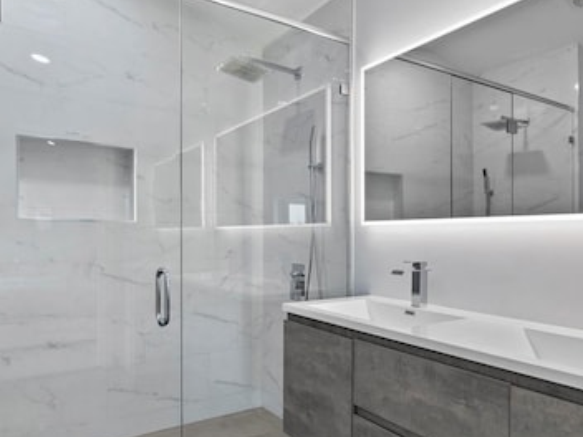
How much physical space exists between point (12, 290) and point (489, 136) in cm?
203

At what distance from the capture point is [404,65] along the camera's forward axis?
218 cm

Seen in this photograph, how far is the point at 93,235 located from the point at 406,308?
143 centimetres

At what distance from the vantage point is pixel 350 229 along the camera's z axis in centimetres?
249

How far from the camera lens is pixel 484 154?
184 centimetres

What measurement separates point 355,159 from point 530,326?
1.27 meters

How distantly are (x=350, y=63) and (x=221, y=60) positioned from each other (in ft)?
2.52

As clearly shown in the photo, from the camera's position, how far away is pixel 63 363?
204 cm

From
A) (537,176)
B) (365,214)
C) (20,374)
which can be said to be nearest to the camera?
(537,176)

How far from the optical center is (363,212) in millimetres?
2410

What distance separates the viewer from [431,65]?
80.6 inches

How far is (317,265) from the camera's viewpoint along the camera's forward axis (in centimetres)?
240

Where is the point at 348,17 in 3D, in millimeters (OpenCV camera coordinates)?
(328, -1131, 2560)

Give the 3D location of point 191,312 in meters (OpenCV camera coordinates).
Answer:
(-0.46, 0.43, 2.08)

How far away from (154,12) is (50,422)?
72.4 inches

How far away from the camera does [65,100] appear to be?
1.99 metres

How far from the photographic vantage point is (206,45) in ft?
6.90

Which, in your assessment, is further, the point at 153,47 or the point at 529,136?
the point at 153,47

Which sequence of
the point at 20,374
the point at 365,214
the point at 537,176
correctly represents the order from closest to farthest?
1. the point at 537,176
2. the point at 20,374
3. the point at 365,214

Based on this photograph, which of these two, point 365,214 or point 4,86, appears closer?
point 4,86

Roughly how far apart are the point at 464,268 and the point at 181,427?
56.4 inches

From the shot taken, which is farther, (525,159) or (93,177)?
(93,177)

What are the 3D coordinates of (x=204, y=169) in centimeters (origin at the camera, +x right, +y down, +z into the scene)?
(-40, -22, 211)
